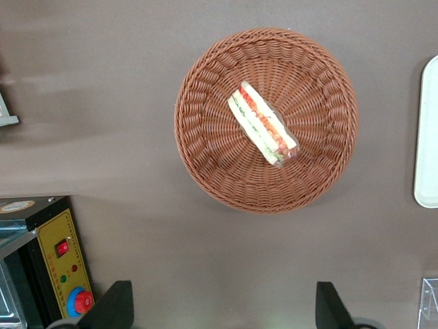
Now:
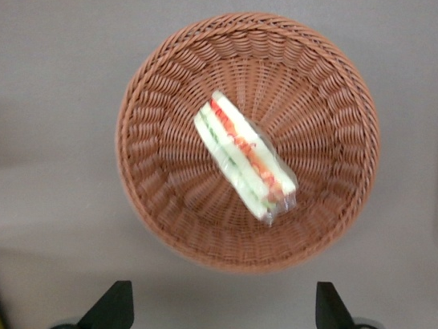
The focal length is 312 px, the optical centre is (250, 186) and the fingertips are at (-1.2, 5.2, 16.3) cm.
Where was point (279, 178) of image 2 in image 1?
[286, 138]
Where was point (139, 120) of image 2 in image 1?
[190, 101]
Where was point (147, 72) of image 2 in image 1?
[198, 68]
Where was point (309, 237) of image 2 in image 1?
[308, 189]
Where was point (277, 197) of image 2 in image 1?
[284, 151]
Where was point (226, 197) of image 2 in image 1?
[248, 160]
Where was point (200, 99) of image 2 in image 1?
[232, 87]
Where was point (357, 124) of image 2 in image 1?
[343, 106]
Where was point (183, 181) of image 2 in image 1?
[217, 147]
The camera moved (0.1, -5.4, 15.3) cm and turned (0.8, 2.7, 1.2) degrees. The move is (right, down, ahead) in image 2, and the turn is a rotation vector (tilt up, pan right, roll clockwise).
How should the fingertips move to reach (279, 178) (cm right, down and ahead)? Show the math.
Same point in image 1: (286, 138)
Lens distortion: small
With the camera's turn undone = (286, 138) rotated by (-0.8, -2.7, -1.2) degrees = (270, 142)
Disparity in y = 142 − 178 = -36 px
Pixels from centre = 142 − 186 = -44 px
Depth = (focal length × move down − pixels from centre × move ahead) / disparity = (312 × (-5.4) − (-44) × 15.3) / (-36) = (-1684.8 − (-673.2)) / (-36) = -1011.6 / (-36) = 28.1 cm
Right of the camera = (x − centre x) × depth / focal length = (279 − 250) × 28.1 / 312 = 2.6 cm
Down from the camera = (y − centre y) × depth / focal length = (178 − 186) × 28.1 / 312 = -0.7 cm
From the fingertips = (right, down, depth) − fingertips = (2.6, -0.7, 28.1) − (-1.2, 5.2, 16.3) = (3.8, -5.9, 11.8) cm
Between the fingers? no
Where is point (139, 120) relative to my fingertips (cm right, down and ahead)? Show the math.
Same point in image 1: (190, 101)
Lens distortion: small
With the camera's turn undone = (190, 101) rotated by (-0.8, -2.7, -1.2) degrees = (173, 106)
Disparity in x = 173 − 139 = 34 px
Pixels from centre = 173 − 250 = -77 px
Depth = (focal length × move right − pixels from centre × move ahead) / disparity = (312 × 0.1 − (-77) × 15.3) / 34 = (31.2 − (-1178.1)) / 34 = 1209.3 / 34 = 35.6 cm
Right of the camera = (x − centre x) × depth / focal length = (139 − 250) × 35.6 / 312 = -12.7 cm
Down from the camera = (y − centre y) × depth / focal length = (120 − 186) × 35.6 / 312 = -7.5 cm
From the fingertips = (right, down, depth) − fingertips = (-12.7, -7.5, 35.6) − (-1.2, 5.2, 16.3) = (-11.5, -12.7, 19.3) cm
Between the fingers? no
